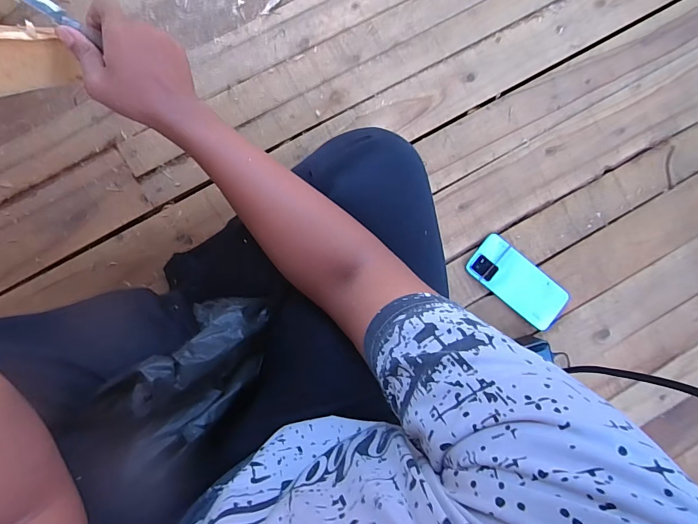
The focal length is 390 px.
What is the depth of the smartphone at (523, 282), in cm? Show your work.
Edges: (476, 248), (559, 317)
Physical span across the view ≈ 16.7 cm
Span in pixels = √((559 − 476)² + (317 − 248)²) = 108 px
Distance = focal length × physical span ÷ span in pixels = 390 × 16.7 ÷ 108 = 60.3 cm
